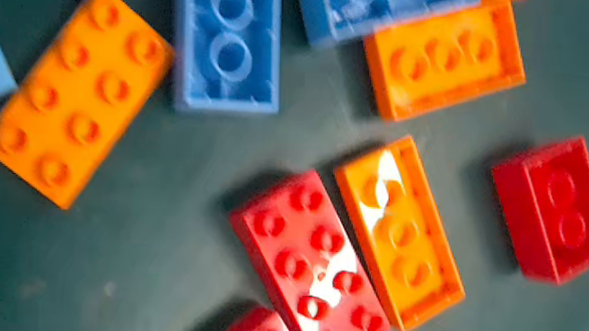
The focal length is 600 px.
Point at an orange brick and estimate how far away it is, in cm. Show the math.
Location: (70, 112)
Endpoints: (21, 177), (140, 18)
Apparent size = √((140 − 21)² + (177 − 18)²) = 199 px
True size ≈ 6.3 cm
Depth = focal length × true size ÷ apparent size = 600 × 6.3 ÷ 199 = 19.0 cm
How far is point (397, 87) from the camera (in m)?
0.231
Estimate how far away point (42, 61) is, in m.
0.195
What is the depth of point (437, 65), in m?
0.235
